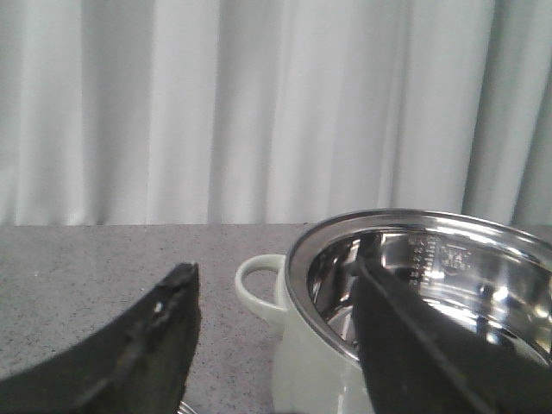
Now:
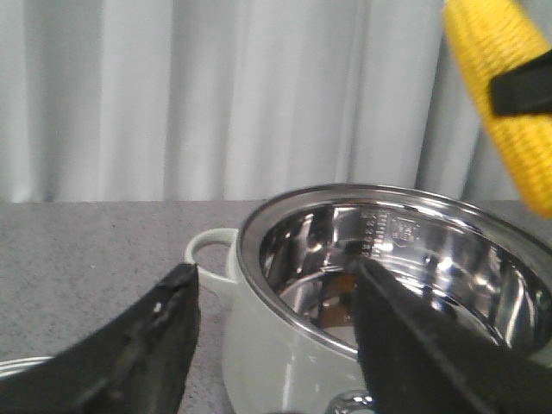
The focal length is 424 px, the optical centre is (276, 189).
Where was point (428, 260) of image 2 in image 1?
[482, 289]
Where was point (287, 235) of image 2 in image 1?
[334, 260]
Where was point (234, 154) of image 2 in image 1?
[276, 179]
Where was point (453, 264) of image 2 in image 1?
[509, 294]
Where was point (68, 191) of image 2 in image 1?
[118, 215]
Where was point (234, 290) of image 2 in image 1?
[284, 317]
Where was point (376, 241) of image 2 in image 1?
[425, 269]
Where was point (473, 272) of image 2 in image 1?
[532, 304]
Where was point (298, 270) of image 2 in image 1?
[346, 297]
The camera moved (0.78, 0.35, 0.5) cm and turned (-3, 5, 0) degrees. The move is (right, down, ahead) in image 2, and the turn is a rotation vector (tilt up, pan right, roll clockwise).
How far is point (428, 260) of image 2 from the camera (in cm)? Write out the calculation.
In image 1: (482, 289)
Lens distortion: small
Without the rotation = (482, 289) rotated by (3, -5, 0) degrees = (436, 263)
Shift in x = 436 - 428 = 8 px, too small to triangulate
Estimated depth: about 41.5 cm
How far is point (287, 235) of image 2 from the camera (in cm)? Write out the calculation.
In image 1: (334, 260)
Lens distortion: small
Without the rotation = (334, 260) rotated by (3, -5, 0) degrees = (296, 237)
Shift in x = 296 - 287 = 9 px, too small to triangulate
Estimated depth: about 37.9 cm
